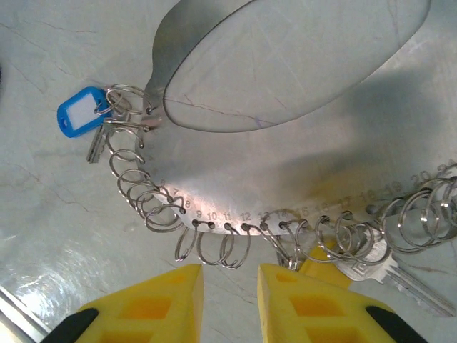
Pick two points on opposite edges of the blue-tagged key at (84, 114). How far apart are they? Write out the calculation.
True size: about 2.3 cm
Edges: (74, 95), (92, 129)
Size in the image = sqrt((92 - 74)^2 + (129 - 95)^2) = 38 px
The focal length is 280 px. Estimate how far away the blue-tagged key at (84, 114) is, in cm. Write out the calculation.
Depth = focal length * true size / size in the image = 280 * 2.3 / 38 = 16.9 cm
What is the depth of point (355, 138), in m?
0.112
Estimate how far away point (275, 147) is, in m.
0.127
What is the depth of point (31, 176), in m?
0.212
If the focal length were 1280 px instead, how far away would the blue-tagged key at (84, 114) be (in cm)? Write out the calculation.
Depth = focal length * true size / size in the image = 1280 * 2.3 / 38 = 77.5 cm
